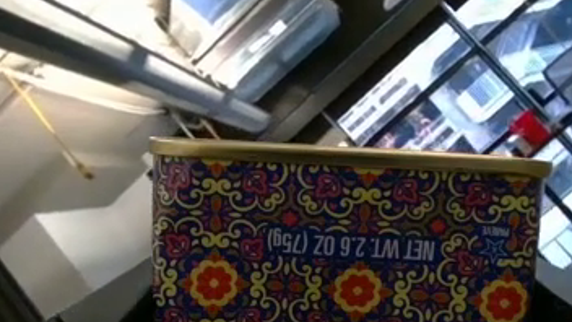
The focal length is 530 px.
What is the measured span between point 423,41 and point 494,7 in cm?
57.3

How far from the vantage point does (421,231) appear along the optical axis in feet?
0.25

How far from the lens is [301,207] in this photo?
0.252ft

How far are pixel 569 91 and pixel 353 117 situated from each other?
1545 mm

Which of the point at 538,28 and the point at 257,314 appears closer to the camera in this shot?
the point at 257,314

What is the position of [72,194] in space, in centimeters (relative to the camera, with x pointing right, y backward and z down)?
(-135.9, -336.9, 21.4)

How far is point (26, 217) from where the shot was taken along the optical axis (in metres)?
3.14

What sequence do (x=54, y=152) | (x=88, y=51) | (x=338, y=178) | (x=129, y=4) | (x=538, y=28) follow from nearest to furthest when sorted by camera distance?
1. (x=338, y=178)
2. (x=88, y=51)
3. (x=129, y=4)
4. (x=54, y=152)
5. (x=538, y=28)

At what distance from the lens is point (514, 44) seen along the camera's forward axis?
3.93m

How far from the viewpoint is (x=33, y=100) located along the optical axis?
269.3 cm

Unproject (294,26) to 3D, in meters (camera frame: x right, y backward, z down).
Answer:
(0.057, -3.426, -0.853)

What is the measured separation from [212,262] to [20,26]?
2.10m

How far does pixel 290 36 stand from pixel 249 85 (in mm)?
412

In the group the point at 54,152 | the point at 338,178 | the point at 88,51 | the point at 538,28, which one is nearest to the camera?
the point at 338,178

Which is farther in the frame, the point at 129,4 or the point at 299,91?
the point at 299,91

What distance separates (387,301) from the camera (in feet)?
0.25

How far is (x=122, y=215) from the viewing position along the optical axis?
141.66 inches

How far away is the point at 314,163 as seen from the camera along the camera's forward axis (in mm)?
76

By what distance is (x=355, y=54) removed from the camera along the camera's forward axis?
13.024 feet

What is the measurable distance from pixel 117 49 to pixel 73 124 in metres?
0.88

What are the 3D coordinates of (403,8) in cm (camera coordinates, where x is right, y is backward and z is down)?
(86.5, -393.1, -111.3)

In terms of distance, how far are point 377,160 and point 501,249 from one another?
2.3cm

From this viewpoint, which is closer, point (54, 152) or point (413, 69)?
point (54, 152)
